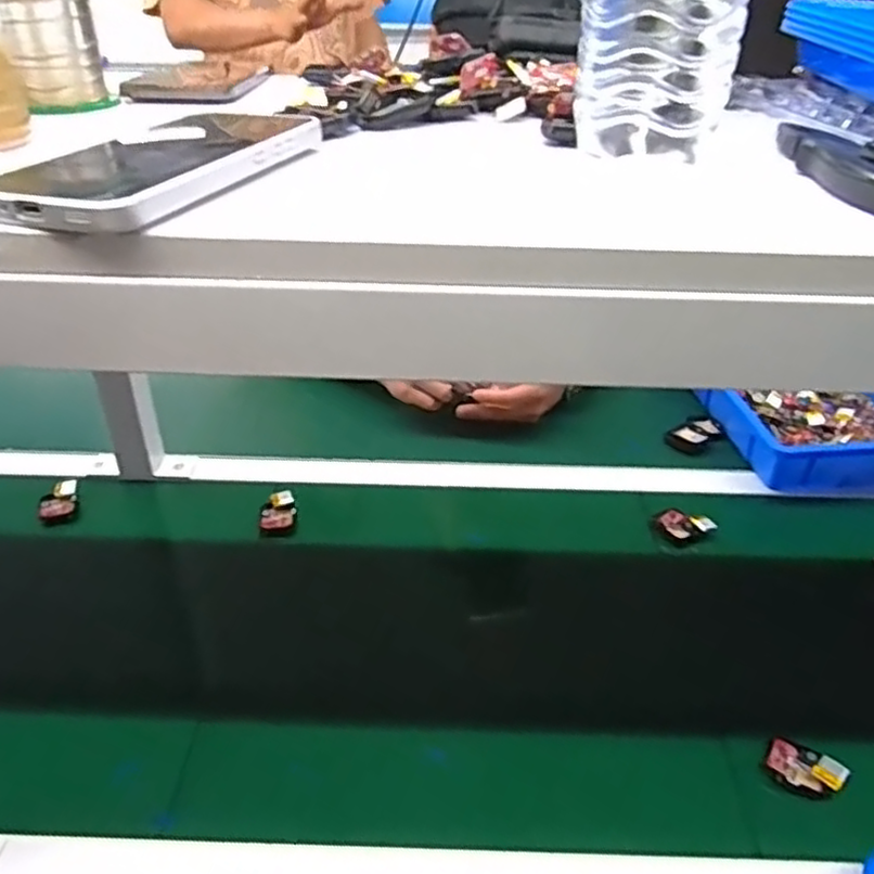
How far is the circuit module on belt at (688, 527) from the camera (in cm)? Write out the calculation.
Edge pixels: (653, 516), (715, 531)
Actual size ~ 6.7 cm
Size in pixels = sqrt((715 - 653)**2 + (531 - 516)**2) = 64 px
Focal length ~ 740 px
Distance from the camera = focal length * actual size / size in pixels = 740 * 6.7 / 64 = 77.5 cm
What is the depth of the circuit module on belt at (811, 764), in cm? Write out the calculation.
Edge pixels: (765, 754), (845, 785)
Actual size ~ 6.4 cm
Size in pixels = sqrt((845 - 765)**2 + (785 - 754)**2) = 86 px
Distance from the camera = focal length * actual size / size in pixels = 740 * 6.4 / 86 = 55.1 cm
